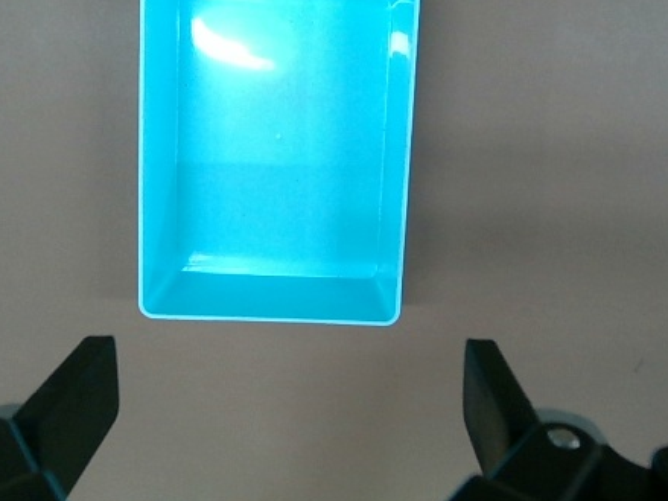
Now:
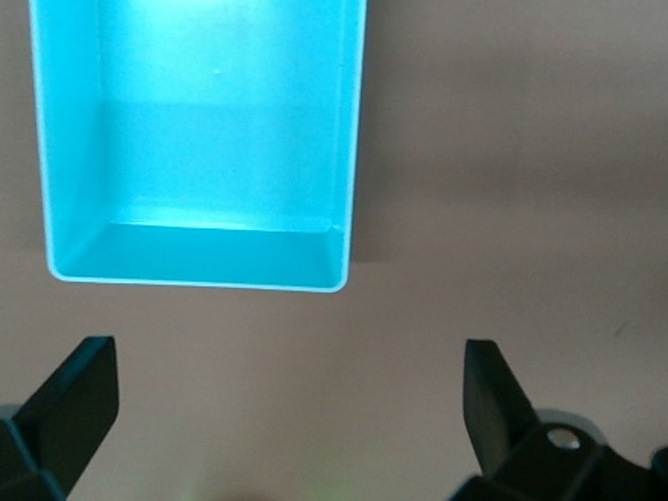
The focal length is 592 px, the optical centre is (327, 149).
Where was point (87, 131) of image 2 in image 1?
[168, 188]
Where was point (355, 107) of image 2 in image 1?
[406, 163]
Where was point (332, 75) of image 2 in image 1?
[377, 138]
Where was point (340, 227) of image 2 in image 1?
[387, 272]
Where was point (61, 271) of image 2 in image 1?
[148, 310]
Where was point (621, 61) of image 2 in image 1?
[623, 123]
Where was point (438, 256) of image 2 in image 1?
[472, 298]
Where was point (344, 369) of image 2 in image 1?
[389, 407]
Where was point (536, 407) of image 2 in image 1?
on the gripper
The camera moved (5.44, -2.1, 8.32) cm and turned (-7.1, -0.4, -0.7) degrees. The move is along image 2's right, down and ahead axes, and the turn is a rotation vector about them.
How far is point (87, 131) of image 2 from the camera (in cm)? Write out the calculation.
Match in image 1: (168, 188)
Lens distortion: small
With the camera's turn undone = (168, 188) rotated by (7.1, 0.4, 0.7) degrees = (172, 113)
Disparity in x = 172 - 87 = 85 px
Pixels from centre = 172 - 327 = -155 px
Depth = (focal length * move right - pixels from centre * move ahead) / disparity = (592 * 5.44 - (-155) * 8.32) / 85 = (3220.48 - (-1289.6)) / 85 = 4510.08 / 85 = 53.1 cm
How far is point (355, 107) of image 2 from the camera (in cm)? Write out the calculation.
Match in image 1: (406, 163)
Lens distortion: small
With the camera's turn undone = (406, 163) rotated by (7.1, 0.4, 0.7) degrees = (411, 90)
Disparity in x = 411 - 355 = 56 px
Pixels from centre = 411 - 327 = 84 px
Depth = (focal length * move right - pixels from centre * move ahead) / disparity = (592 * 5.44 - 84 * 8.32) / 56 = (3220.48 - 698.88) / 56 = 2521.6 / 56 = 45.0 cm
